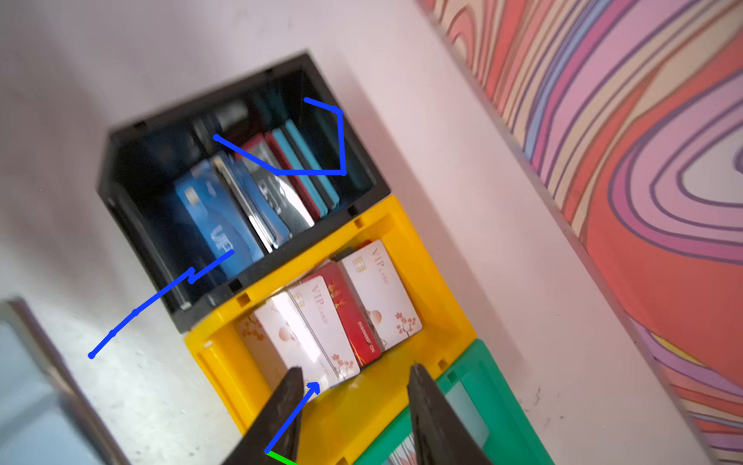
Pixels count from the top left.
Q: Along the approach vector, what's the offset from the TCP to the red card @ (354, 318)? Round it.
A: 4 in
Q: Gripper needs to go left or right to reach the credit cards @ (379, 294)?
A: Right
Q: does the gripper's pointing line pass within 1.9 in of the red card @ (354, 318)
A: No
